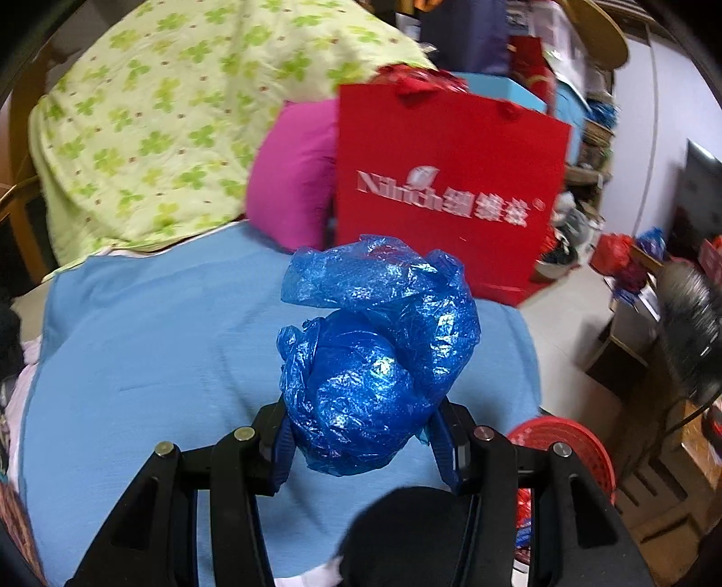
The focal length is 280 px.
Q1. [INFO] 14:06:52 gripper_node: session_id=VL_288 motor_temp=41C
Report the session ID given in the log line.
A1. The session ID is VL_288.

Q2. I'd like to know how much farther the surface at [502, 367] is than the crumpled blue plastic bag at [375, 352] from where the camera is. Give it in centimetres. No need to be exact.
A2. 25

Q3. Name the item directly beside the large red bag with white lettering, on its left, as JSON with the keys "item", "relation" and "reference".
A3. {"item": "magenta pillow", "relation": "left of", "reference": "large red bag with white lettering"}

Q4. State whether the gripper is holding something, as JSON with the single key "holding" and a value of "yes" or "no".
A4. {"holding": "yes"}

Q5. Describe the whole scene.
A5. A black gripper holds a crumpled blue plastic bag above a surface covered with a plain blue cloth. Behind it are a pale yellow fabric with green clover shapes, a magenta pillow and a big red bag with white lettering. The right side of the room is cluttered with boxes, bags and a red basket on the floor.

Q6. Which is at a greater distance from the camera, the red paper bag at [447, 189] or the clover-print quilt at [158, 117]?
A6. clover-print quilt

